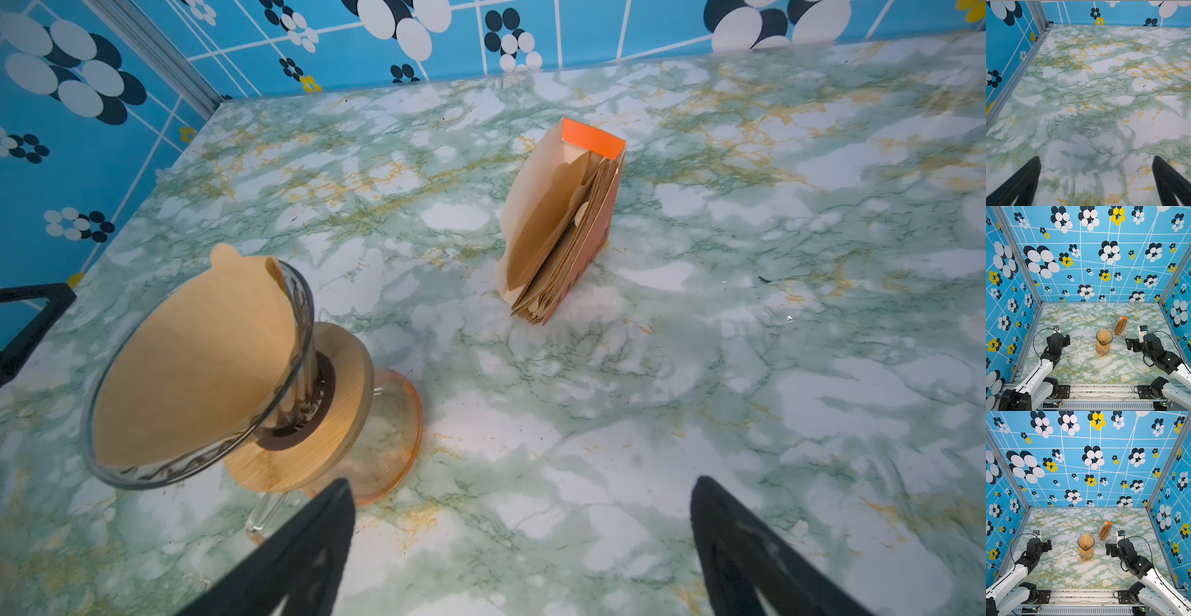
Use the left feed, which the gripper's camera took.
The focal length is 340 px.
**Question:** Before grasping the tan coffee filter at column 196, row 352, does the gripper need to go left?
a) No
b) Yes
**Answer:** b

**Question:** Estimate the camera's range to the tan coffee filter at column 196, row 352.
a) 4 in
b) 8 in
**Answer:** b

